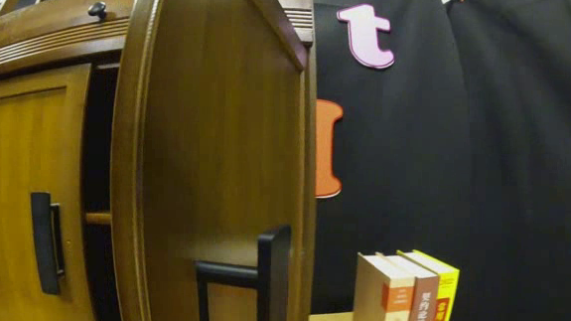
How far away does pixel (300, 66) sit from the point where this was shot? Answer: 35.8 centimeters.
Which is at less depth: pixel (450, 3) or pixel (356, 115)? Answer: Pixel (356, 115).
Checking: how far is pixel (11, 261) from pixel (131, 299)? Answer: 38.7 centimeters.
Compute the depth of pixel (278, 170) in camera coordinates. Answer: 28.1 centimeters.
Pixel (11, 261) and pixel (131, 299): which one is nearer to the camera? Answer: Pixel (131, 299).
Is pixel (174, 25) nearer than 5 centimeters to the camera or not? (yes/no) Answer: No.
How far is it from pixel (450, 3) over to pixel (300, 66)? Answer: 123.8 centimeters.
